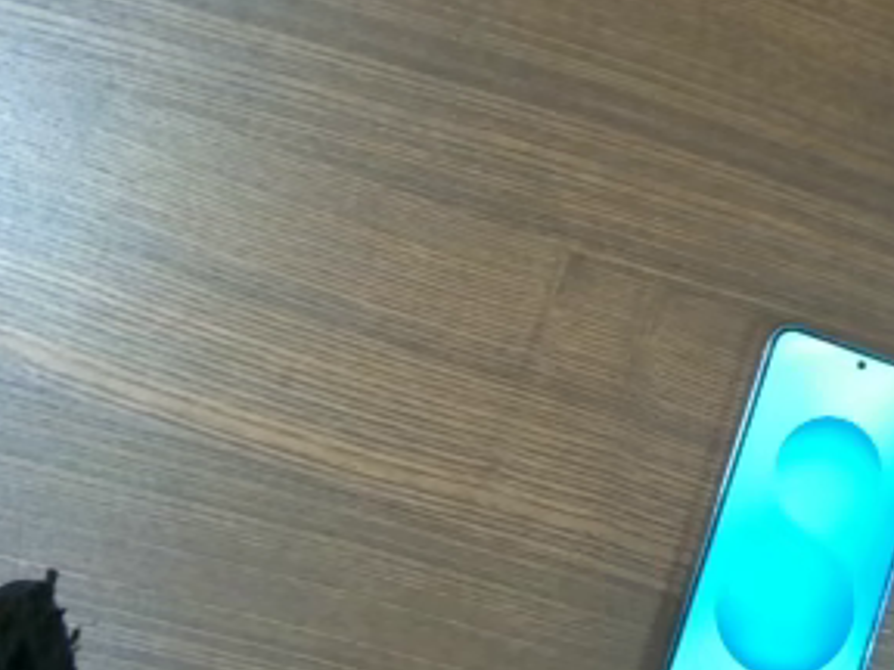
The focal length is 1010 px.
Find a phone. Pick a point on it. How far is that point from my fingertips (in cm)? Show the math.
Where the fingertips would meet: pixel (547, 643), depth ~ 9.5 cm
Phone: pixel (842, 420), depth ~ 36.2 cm
Forward = object depth - fingertip depth = 36.2 - 9.5 = 26.7 cm
Right of the fingertips ~ 10.4 cm
Down from the fingertips ~ 1.4 cm
Straight-line distance = sqrt(forward**2 + right**2 + down**2) = sqrt(26.7**2 + 10.4**2 + 1.4**2) = 28.7 cm
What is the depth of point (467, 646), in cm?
34.7
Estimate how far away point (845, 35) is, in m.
0.380
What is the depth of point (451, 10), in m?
0.359
